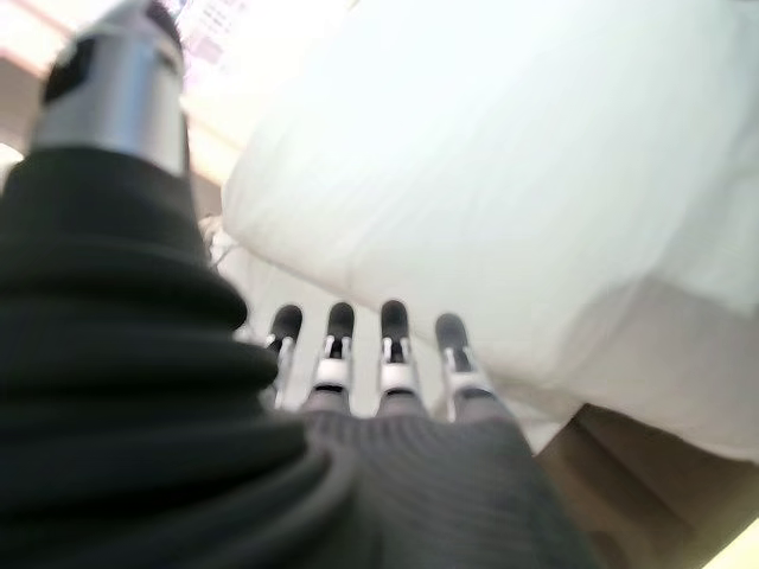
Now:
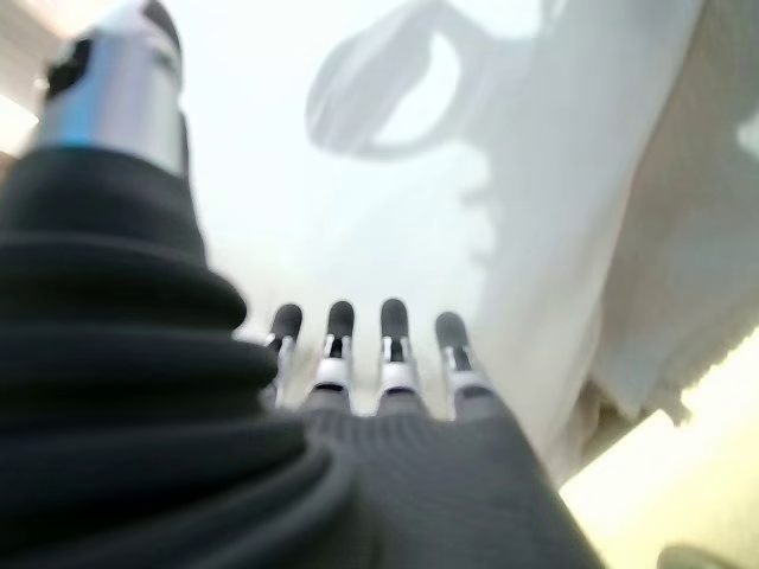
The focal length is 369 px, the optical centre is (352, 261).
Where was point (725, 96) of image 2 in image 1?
out of view
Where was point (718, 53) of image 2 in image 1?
out of view
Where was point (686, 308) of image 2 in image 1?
out of view
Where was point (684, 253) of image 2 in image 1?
out of view
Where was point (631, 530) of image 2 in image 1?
out of view
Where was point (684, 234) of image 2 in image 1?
out of view
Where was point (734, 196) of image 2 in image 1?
out of view
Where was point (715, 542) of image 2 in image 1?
out of view
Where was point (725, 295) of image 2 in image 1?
out of view
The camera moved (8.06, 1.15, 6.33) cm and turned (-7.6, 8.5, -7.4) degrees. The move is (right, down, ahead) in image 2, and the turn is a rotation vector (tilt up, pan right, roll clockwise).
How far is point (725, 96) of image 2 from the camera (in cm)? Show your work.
In image 1: out of view, so can't triangulate
Estimated depth ~ 31.0 cm
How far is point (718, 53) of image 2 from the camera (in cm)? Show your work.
In image 1: out of view, so can't triangulate
Estimated depth ~ 30.8 cm
